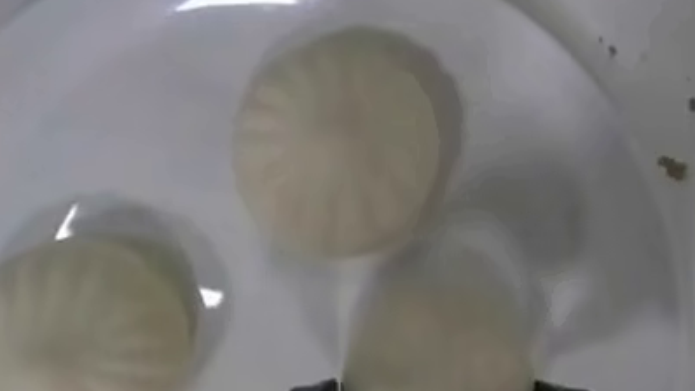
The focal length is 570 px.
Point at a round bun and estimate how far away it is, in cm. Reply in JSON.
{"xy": [440, 376], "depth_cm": 22.7}
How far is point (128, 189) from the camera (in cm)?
22.7
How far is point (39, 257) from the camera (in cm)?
21.4
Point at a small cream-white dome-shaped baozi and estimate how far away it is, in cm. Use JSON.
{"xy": [72, 337], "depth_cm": 21.2}
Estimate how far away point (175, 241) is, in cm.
23.2
